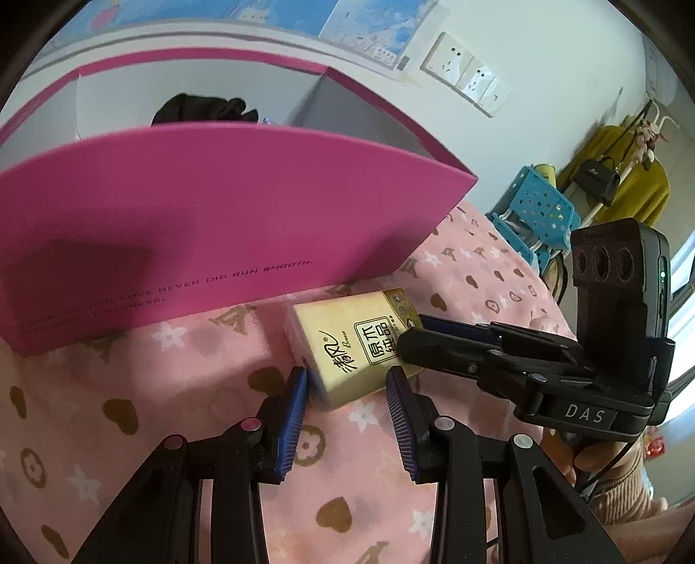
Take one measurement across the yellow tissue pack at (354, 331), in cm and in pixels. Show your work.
Real size ≈ 4.9 cm
Opposite edges: (341, 297), (379, 390)
Size in the image = √((379 - 341)² + (390 - 297)²) = 100 px
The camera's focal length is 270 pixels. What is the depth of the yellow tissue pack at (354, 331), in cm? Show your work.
Distance = focal length · real size / size in the image = 270 · 4.9 / 100 = 13.2 cm
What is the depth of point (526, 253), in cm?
72.0
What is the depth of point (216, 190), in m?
0.08
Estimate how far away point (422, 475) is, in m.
0.06
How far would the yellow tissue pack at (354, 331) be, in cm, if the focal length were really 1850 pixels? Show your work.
Distance = focal length · real size / size in the image = 1850 · 4.9 / 100 = 90.7 cm
